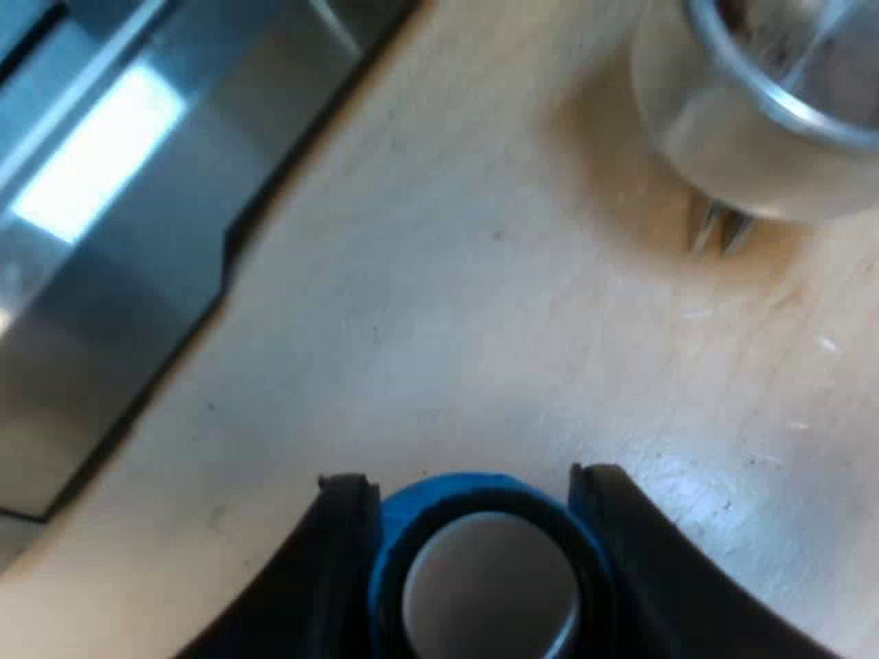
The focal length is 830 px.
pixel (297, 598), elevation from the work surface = 9 cm.
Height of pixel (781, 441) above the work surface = 0 cm.
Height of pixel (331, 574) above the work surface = 9 cm.
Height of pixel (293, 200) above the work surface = 0 cm.
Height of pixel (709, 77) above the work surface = 6 cm.
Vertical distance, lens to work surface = 17 cm.
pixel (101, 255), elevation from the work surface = 5 cm.
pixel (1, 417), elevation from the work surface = 4 cm.
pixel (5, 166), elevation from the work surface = 6 cm.
